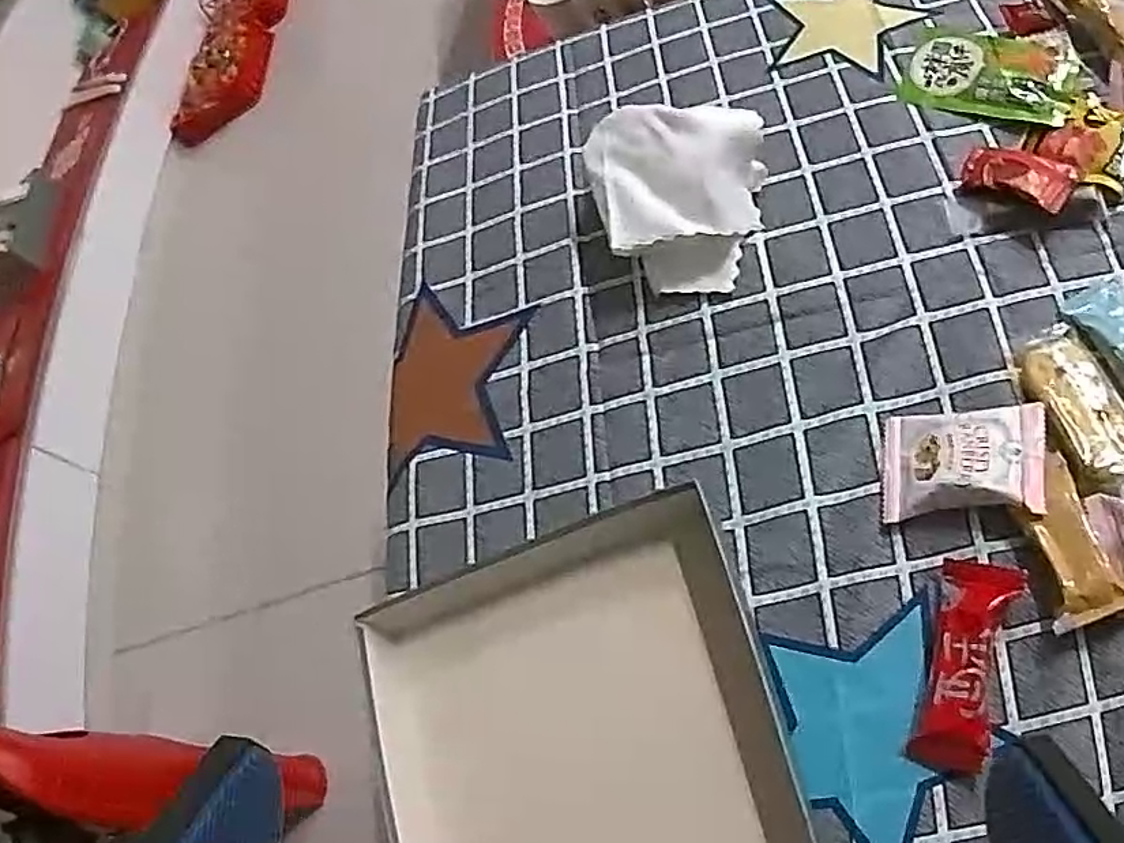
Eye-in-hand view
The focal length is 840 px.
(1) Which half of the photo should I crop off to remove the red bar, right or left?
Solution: right
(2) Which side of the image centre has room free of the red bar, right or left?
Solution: left
